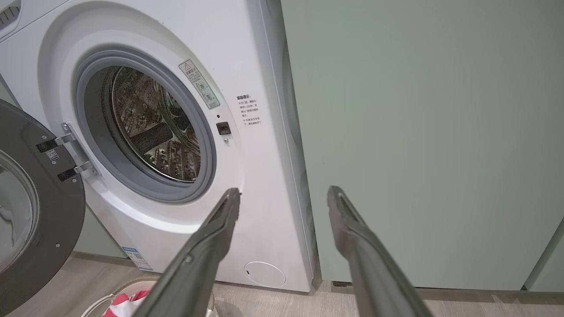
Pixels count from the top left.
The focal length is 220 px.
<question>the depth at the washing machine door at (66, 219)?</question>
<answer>~48.5 centimetres</answer>
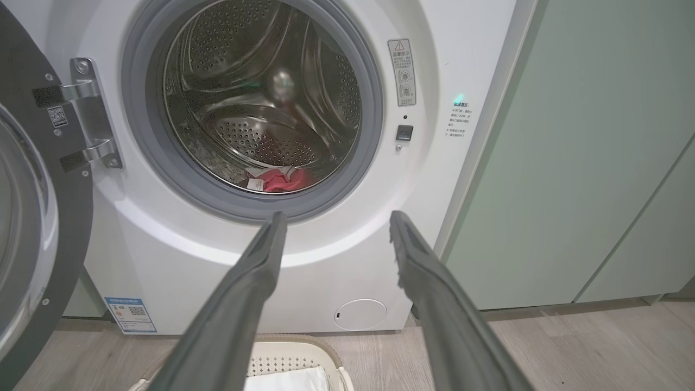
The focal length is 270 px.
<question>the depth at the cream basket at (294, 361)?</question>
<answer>~47.0 centimetres</answer>
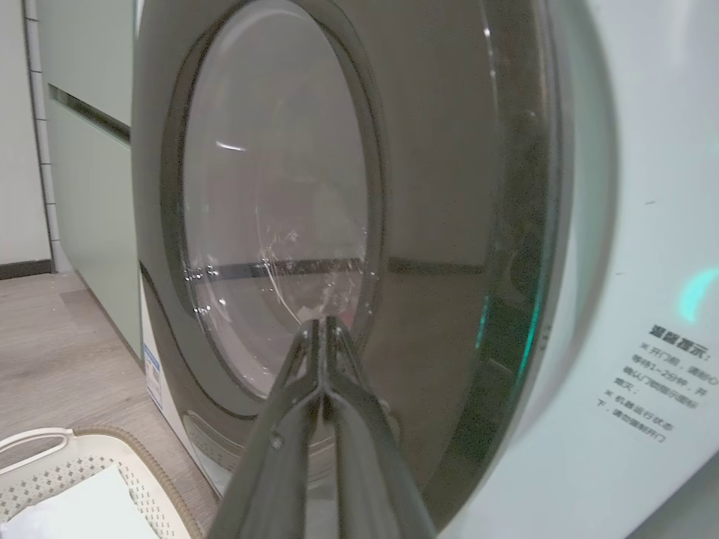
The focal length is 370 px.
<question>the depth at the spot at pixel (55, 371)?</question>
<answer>~69.3 centimetres</answer>
